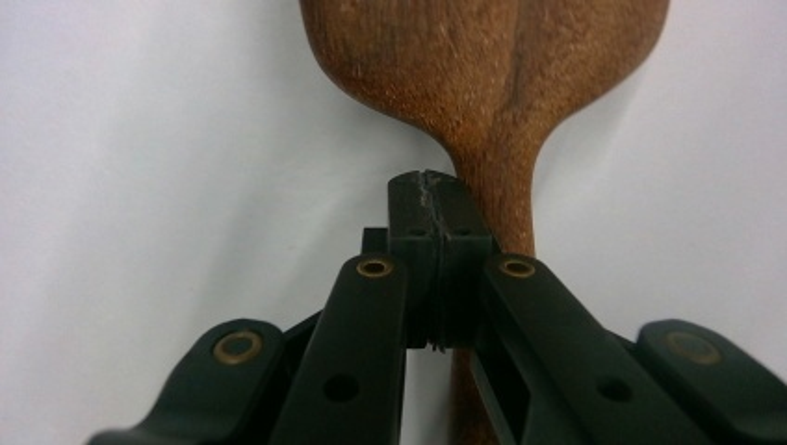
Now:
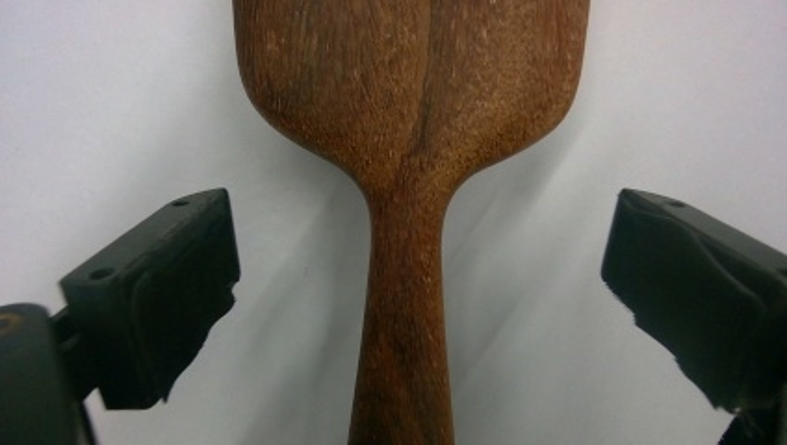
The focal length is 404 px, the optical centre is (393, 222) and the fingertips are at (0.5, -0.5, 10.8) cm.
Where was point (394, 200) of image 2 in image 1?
[487, 159]
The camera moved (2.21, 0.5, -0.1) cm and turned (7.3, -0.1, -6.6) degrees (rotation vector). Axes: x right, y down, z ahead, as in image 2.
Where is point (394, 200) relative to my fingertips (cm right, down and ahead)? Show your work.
Same point in image 1: (487, 159)
Lens distortion: small
With the camera's turn undone = (487, 159) rotated by (-7.3, 0.1, 6.6) degrees = (490, 222)
Parallax in x = 490 - 394 = 96 px
Pixels from centre = 490 - 393 = 97 px
Depth = (focal length * move right - pixels from centre * move ahead) / parallax = (404 * 2.21 - 97 * (-0.1)) / 96 = (892.84 - (-9.7)) / 96 = 902.54 / 96 = 9.4 cm
Right of the camera = (x - centre x) * depth / focal length = (394 - 393) * 9.4 / 404 = 0.0 cm
Down from the camera = (y - centre y) * depth / focal length = (200 - 222) * 9.4 / 404 = -0.5 cm
Offset = (right, down, depth) - fingertips = (0.0, -0.5, 9.4) - (0.5, -0.5, 10.8) = (-0.5, 0.0, -1.4) cm
Between the fingers? yes
